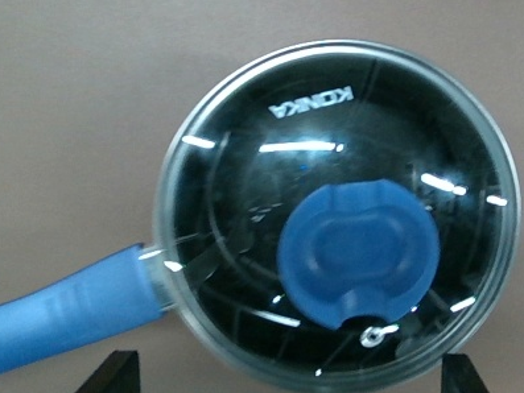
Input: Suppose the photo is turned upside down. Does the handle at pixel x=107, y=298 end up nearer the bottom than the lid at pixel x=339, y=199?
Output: No
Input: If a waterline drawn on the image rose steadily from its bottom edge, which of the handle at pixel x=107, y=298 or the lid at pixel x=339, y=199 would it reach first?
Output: The handle
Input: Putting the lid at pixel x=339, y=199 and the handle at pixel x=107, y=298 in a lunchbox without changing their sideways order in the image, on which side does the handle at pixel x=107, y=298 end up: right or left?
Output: Left
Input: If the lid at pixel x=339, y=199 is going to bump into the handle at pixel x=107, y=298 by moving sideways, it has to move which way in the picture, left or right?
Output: Left
